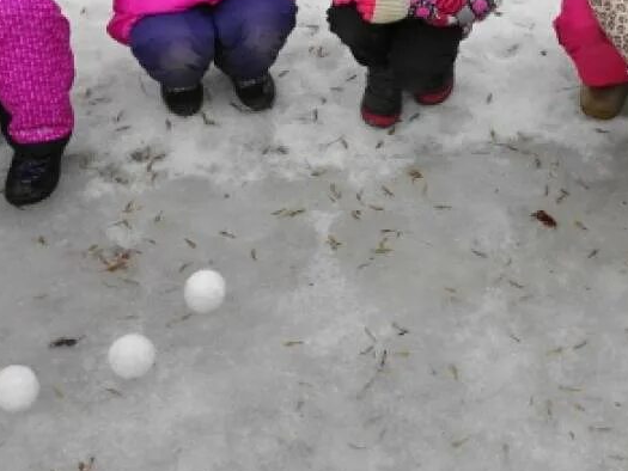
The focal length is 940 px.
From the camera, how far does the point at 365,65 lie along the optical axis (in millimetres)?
3602

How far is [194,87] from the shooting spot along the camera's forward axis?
3.62 m

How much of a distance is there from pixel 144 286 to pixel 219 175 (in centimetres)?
56

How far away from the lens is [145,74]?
12.7 ft

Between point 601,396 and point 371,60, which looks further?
point 371,60

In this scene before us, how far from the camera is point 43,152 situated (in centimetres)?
331

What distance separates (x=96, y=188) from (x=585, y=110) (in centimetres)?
186

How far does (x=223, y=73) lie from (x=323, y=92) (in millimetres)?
430

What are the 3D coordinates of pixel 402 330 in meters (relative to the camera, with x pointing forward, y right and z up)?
(2.87, 0.27, -0.29)

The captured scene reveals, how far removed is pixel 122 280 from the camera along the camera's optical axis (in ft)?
10.2

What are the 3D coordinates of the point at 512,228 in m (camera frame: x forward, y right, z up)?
(3.16, 0.68, 0.02)

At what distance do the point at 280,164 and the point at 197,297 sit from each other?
0.73 metres

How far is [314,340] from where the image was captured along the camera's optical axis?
9.42 feet

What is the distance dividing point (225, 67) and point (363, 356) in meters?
1.37

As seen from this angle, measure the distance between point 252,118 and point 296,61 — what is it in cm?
42

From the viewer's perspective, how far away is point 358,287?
3014mm

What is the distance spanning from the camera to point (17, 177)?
334cm

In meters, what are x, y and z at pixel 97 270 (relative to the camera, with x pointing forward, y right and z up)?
(3.15, -0.70, -0.11)

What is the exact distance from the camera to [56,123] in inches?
130
